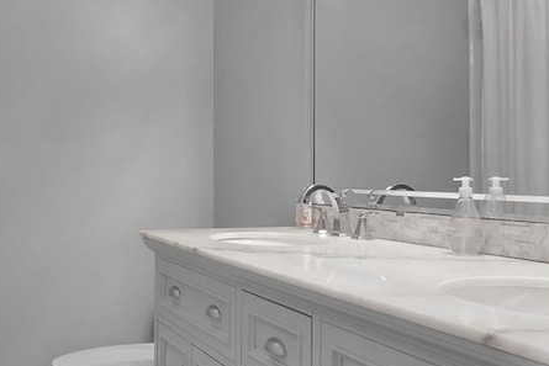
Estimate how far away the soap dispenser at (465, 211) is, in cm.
165.0
